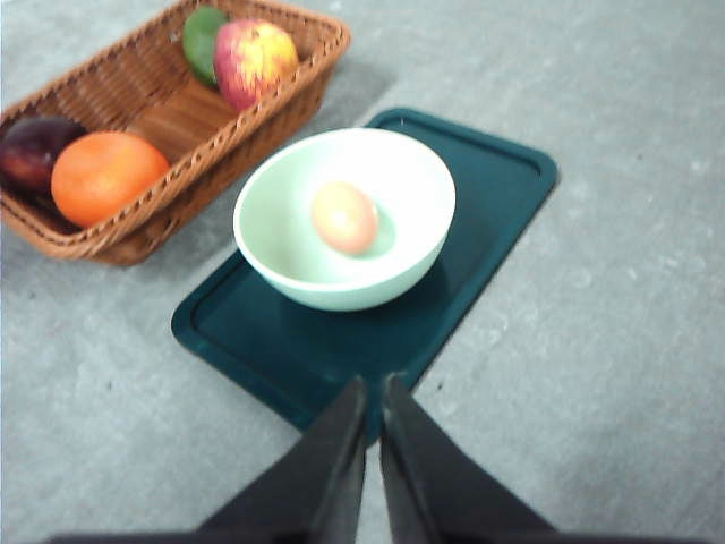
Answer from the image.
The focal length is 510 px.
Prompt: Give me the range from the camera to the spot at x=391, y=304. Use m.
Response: about 0.330m

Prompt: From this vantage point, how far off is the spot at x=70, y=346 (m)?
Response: about 0.344m

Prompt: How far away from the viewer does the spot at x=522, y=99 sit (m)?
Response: about 0.446m

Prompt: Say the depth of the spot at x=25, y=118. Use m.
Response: about 0.401m

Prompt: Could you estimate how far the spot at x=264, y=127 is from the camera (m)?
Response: about 0.400m

